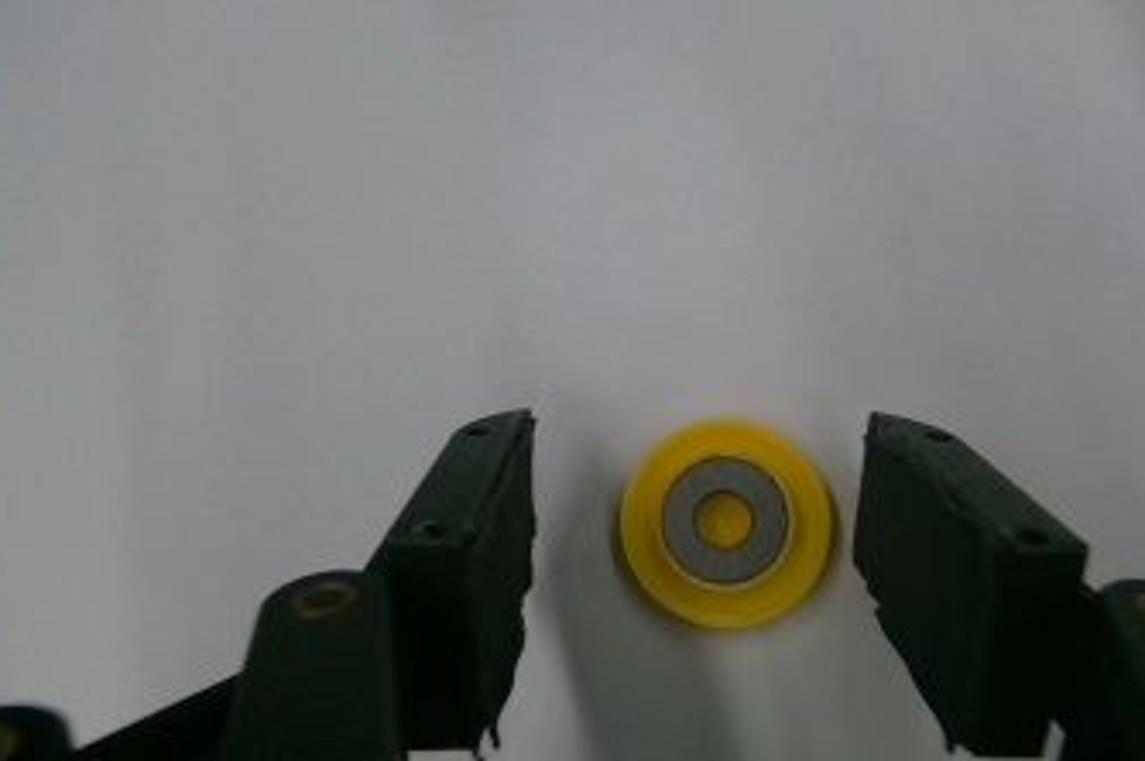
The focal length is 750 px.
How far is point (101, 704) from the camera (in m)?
0.12
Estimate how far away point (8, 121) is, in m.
0.15
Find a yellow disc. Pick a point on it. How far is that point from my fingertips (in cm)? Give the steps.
Where the fingertips would meet: at (681, 454), depth ≈ 11.2 cm
Yellow disc: at (711, 605), depth ≈ 10.5 cm
Ahead = object depth - fingertip depth = 10.5 - 11.2 = -0.7 cm
Right of the fingertips ≈ 0.4 cm
Down from the fingertips ≈ 2.1 cm
Distance = √(ahead² + right² + down²) = √((-0.7)² + 0.4² + 2.1²) = 2.2 cm
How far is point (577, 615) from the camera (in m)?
0.11
